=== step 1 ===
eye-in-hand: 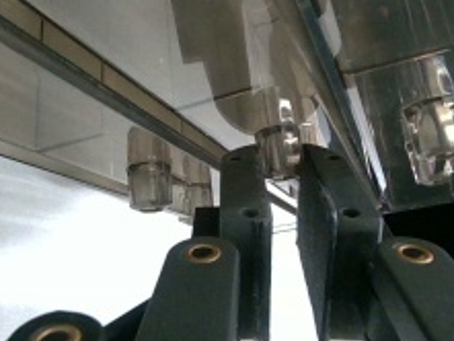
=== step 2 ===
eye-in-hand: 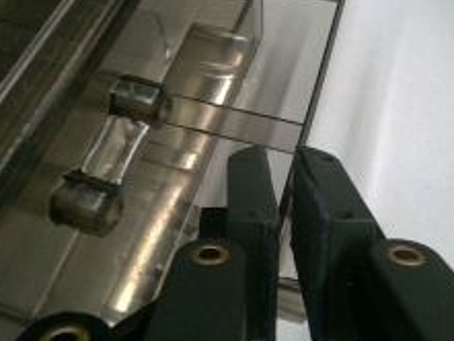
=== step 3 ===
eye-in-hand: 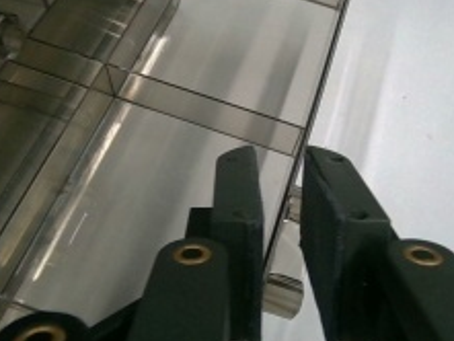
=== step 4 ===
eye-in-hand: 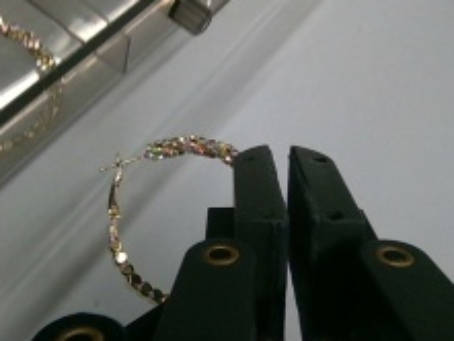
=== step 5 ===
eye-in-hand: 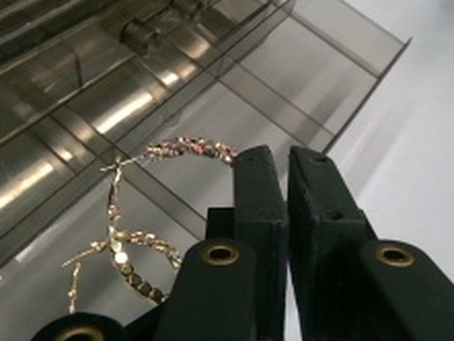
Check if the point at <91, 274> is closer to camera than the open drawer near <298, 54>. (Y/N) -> Y
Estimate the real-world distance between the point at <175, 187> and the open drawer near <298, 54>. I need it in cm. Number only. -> 13.6
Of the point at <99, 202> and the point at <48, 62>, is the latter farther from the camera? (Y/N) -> N
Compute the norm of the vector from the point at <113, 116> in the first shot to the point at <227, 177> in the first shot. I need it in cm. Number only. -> 2.6
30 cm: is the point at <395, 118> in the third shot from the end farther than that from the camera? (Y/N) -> N
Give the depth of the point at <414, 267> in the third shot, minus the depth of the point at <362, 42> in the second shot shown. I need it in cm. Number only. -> -15.3
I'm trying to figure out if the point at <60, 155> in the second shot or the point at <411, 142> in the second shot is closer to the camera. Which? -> point at <60, 155> in the second shot
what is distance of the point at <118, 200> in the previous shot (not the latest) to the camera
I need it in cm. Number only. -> 15.5
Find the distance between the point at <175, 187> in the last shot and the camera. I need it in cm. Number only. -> 23.1
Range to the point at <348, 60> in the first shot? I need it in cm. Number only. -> 6.0
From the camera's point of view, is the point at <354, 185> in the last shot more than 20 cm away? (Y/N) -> Y
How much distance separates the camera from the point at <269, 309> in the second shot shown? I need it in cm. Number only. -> 8.1
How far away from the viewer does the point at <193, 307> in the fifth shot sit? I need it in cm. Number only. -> 6.0
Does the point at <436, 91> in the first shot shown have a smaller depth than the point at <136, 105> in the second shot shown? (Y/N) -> Y
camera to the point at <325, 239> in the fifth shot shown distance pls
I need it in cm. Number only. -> 7.6
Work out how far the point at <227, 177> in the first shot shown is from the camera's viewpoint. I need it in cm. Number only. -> 9.1
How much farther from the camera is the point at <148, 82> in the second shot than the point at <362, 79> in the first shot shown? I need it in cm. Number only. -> 3.0
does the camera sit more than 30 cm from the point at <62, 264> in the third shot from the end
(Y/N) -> N
